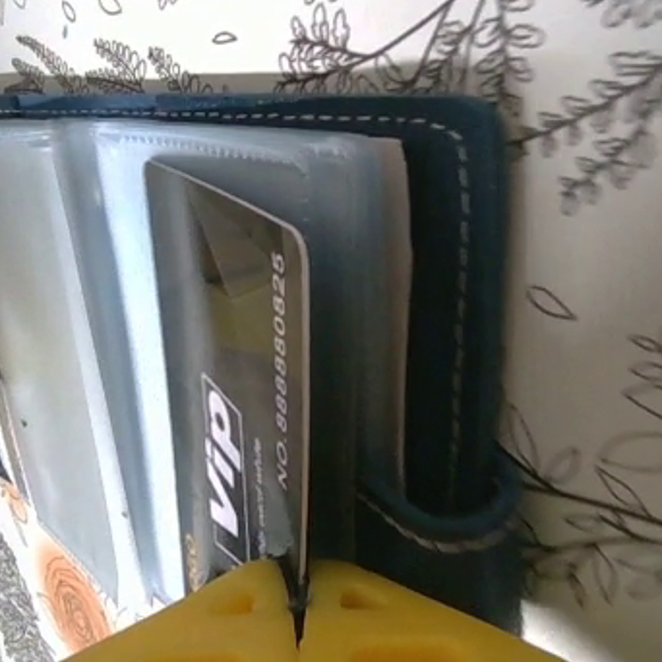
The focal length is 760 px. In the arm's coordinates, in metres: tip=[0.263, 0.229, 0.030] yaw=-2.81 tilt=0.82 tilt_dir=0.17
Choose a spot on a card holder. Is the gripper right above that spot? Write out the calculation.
Card holder: at (440, 535)
Going straight down, the gripper lands at: (339, 573)
Error right in the image ≈ 0.013 m
Error up in the image ≈ 0.010 m
Image right, in the arm's axes = (cos(yaw), sin(yaw)) = (cos(-2.81), sin(-2.81)) = (-0.946, -0.326)
Image up, in the arm's axes = (-sin(yaw), cos(yaw)) = (0.326, -0.946)
Move = error right × image right + error up × image up = 0.013 × (-0.946, -0.326) + 0.010 × (0.326, -0.946) = (-0.009, -0.014) m
New position = tip + move = (0.263, 0.229) + (-0.009, -0.014) = (0.254, 0.215) m
Distance to move = √((-0.009)² + (-0.014)²) = 0.017 m
Lined up (within 0.02 m)? 0.017 < 0.02, so yes
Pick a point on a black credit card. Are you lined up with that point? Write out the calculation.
Black credit card: at (229, 260)
Going straight down, the gripper lands at: (339, 573)
Error right in the image ≈ -0.021 m
Error up in the image ≈ 0.038 m
Image right, in the arm's axes = (cos(yaw), sin(yaw)) = (cos(-2.81), sin(-2.81)) = (-0.946, -0.326)
Image up, in the arm's axes = (-sin(yaw), cos(yaw)) = (0.326, -0.946)
Move = error right × image right + error up × image up = -0.021 × (-0.946, -0.326) + 0.038 × (0.326, -0.946) = (0.032, -0.029) m
New position = tip + move = (0.263, 0.229) + (0.032, -0.029) = (0.295, 0.200) m
Distance to move = √(0.032² + (-0.029)²) = 0.043 m
Lined up (within 0.02 m)? 0.043 ≥ 0.02, so no
